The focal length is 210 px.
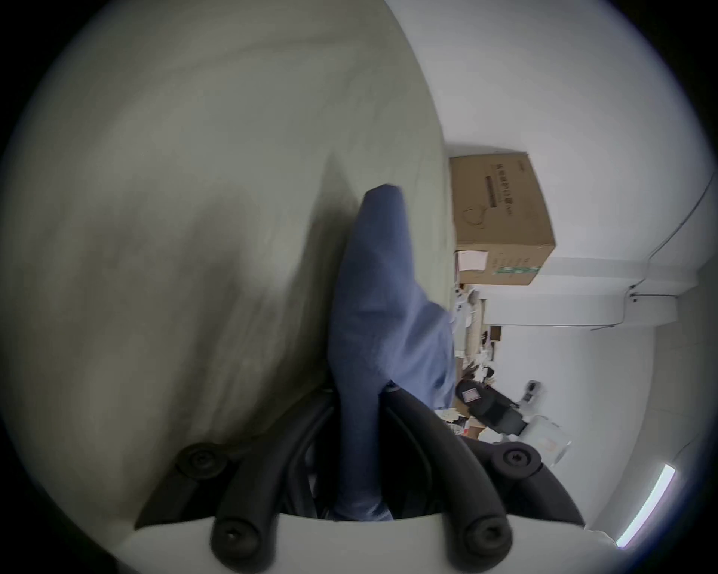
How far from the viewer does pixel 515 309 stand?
6.895 ft

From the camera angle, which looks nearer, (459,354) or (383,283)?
(383,283)

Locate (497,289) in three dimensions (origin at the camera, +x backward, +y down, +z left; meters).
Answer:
(-2.237, 0.022, -1.677)

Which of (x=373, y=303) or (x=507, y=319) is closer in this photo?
(x=373, y=303)

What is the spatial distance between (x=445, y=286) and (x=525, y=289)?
7.687ft

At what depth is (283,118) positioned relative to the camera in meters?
0.061

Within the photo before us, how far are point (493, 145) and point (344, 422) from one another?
136.9cm

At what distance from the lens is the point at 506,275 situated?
3.338 ft

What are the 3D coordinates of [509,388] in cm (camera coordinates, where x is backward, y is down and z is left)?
(-204.8, 126.2, -189.5)

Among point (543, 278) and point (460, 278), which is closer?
point (460, 278)

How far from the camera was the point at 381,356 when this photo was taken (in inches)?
3.38

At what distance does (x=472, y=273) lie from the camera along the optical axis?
3.582ft

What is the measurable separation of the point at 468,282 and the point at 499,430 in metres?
1.147

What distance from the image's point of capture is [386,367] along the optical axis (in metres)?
0.086

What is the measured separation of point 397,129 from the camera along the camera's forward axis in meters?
0.179

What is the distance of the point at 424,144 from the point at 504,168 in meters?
0.942

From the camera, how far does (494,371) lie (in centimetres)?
218.6

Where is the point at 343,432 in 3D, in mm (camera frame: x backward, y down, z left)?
(-76, 61, 6)

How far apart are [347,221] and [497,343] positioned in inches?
114.12

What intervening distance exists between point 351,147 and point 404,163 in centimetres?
12.2

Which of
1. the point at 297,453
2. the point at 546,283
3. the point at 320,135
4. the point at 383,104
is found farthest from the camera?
the point at 546,283

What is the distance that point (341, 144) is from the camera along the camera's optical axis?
98 mm

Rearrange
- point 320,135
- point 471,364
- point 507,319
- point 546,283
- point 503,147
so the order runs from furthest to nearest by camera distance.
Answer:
point 507,319 > point 546,283 > point 471,364 > point 503,147 > point 320,135
